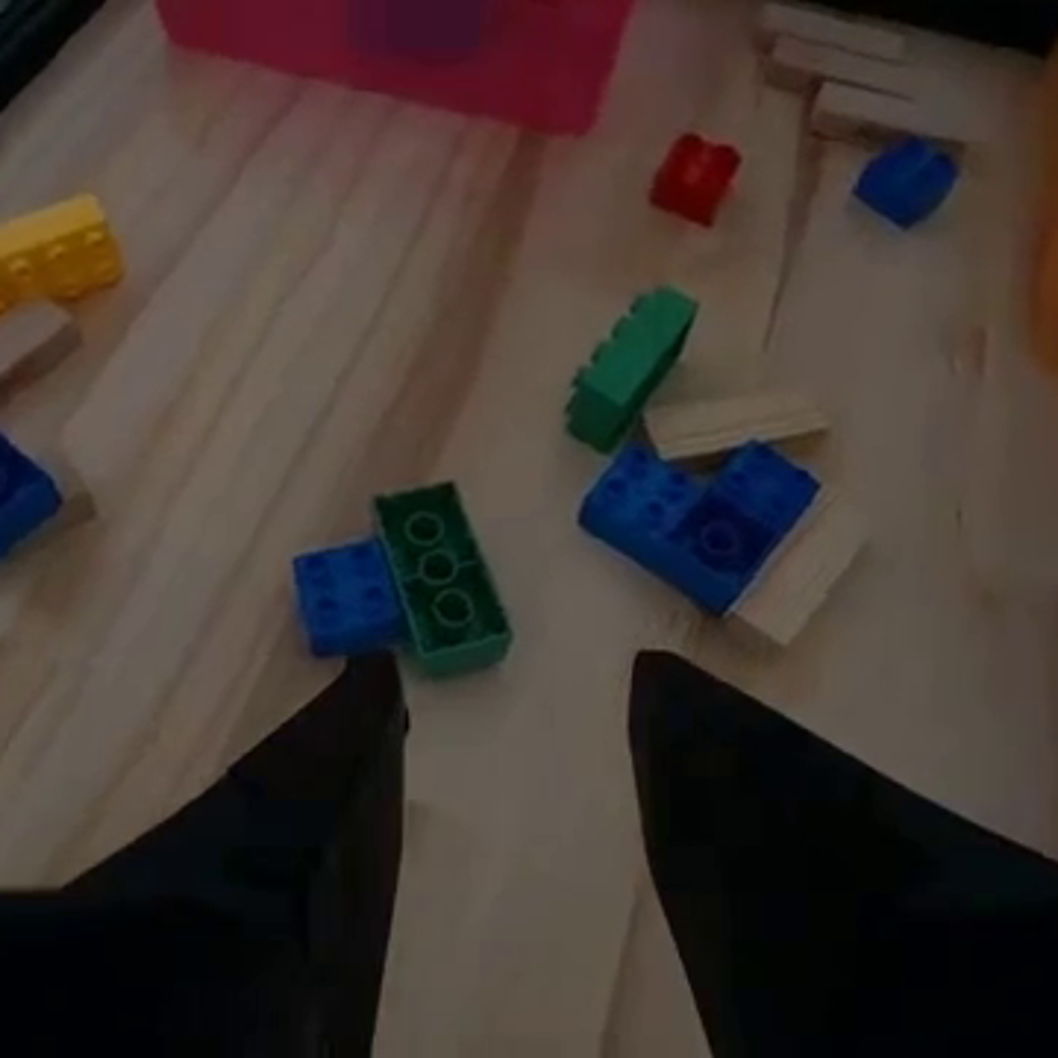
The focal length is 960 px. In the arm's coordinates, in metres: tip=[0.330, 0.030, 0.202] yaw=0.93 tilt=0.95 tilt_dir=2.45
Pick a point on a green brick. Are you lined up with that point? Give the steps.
Green brick: pixel (445, 574)
Going straight down, the gripper lands at: (437, 995)
Offset right in the image ≈ 0.002 m
Offset up in the image ≈ 0.129 m
Image right, in the arm's axes = (cos(yaw), sin(yaw)) = (cos(0.93), sin(0.93)) = (0.598, 0.802)
Image up, in the arm's axes = (-sin(yaw), cos(yaw)) = (-0.802, 0.598)
Move = offset right · image right + offset up · image up = 0.002 · (0.598, 0.802) + 0.129 · (-0.802, 0.598) = (-0.102, 0.079) m
New position = tip + move = (0.330, 0.030) + (-0.102, 0.079) = (0.228, 0.109) m
Distance to move = √((-0.102)² + 0.079²) = 0.129 m
Lined up (within 0.02 m)? 0.129 ≥ 0.02, so no
